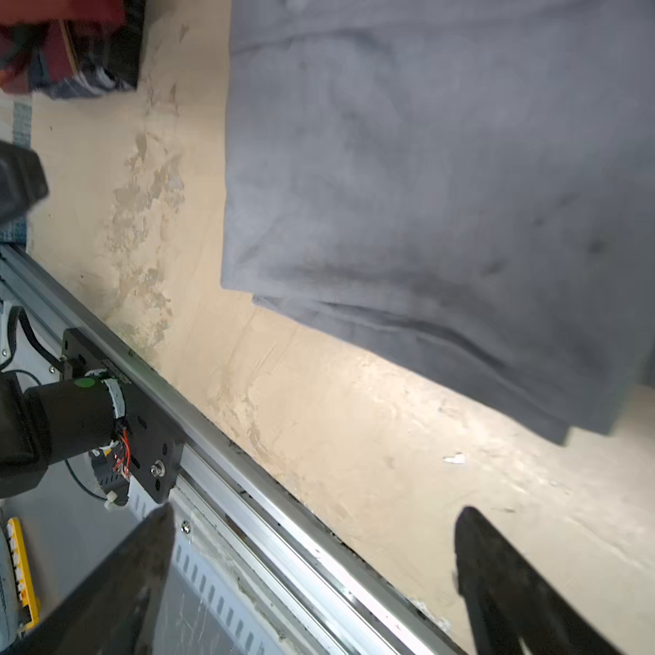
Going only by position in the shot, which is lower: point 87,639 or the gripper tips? point 87,639
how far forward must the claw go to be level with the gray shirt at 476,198 7.2 cm
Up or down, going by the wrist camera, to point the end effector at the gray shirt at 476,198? up
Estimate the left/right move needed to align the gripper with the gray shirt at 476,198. 5.9 cm right
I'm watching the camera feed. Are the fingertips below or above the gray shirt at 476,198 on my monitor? below
